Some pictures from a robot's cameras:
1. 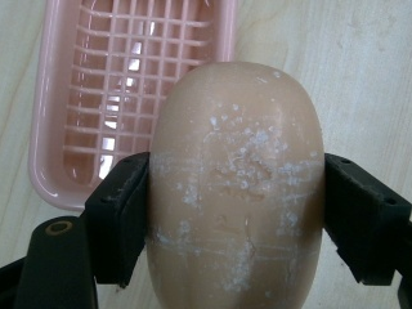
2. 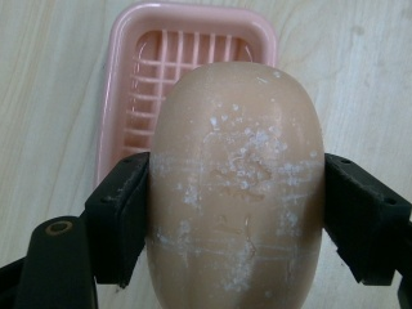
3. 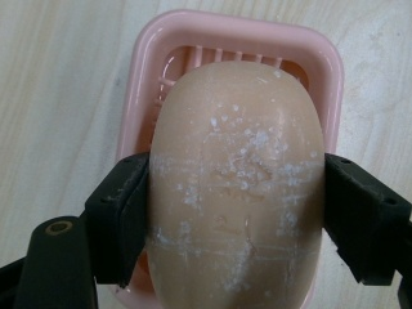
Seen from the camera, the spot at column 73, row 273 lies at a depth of 5.3cm.
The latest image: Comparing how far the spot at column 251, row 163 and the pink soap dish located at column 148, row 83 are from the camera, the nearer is the spot at column 251, row 163.
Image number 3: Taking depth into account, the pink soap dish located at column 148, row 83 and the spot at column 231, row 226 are 6.9cm apart.
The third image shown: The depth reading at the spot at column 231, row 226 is 7.3cm.
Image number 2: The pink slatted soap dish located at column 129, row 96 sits 15.1cm from the camera.
